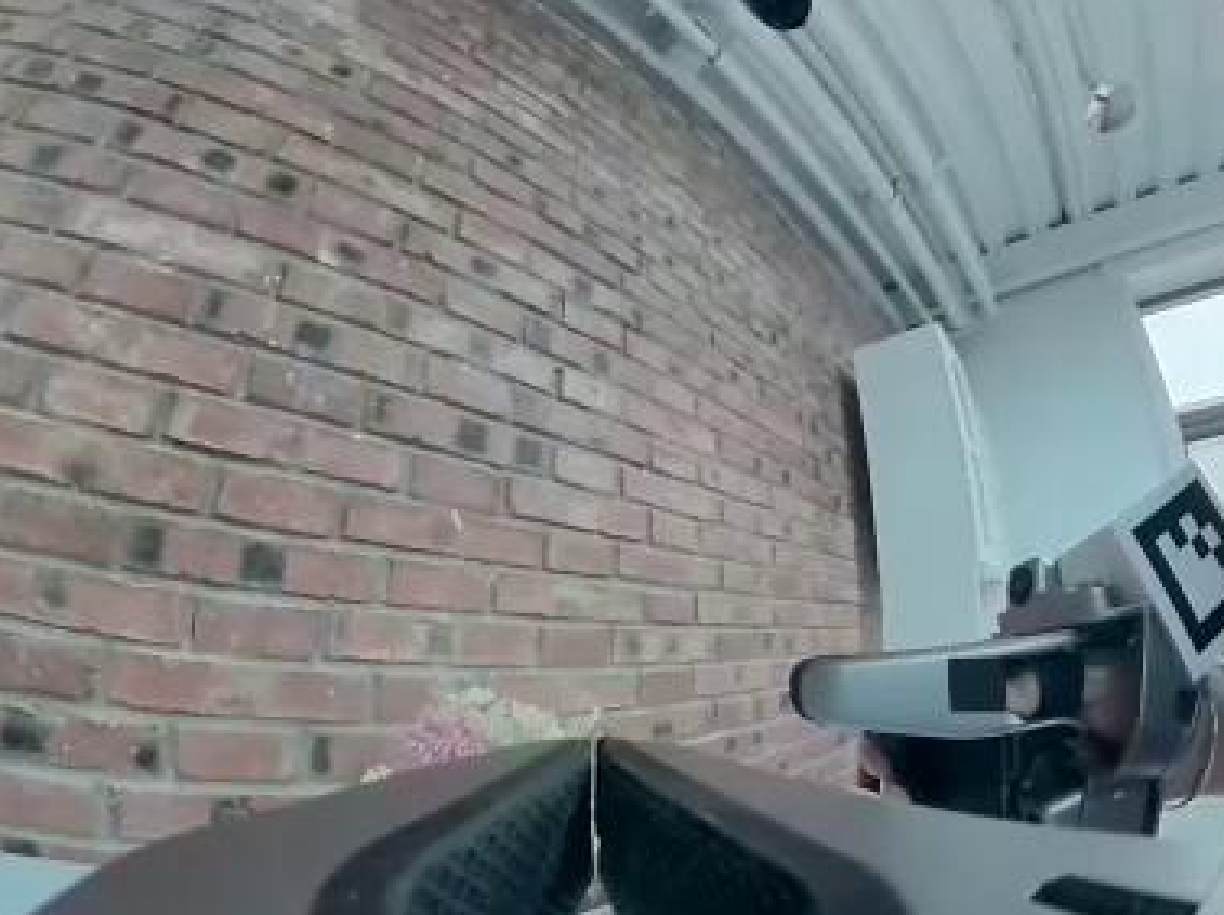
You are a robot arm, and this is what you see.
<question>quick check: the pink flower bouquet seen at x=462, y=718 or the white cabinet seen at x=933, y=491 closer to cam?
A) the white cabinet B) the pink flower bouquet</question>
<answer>B)</answer>
